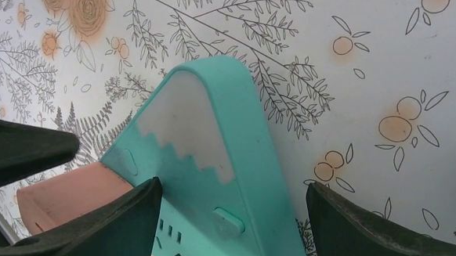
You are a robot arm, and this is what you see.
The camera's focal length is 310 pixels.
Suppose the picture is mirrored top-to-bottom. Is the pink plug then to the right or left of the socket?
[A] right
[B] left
B
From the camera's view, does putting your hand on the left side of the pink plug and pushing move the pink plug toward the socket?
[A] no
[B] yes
B
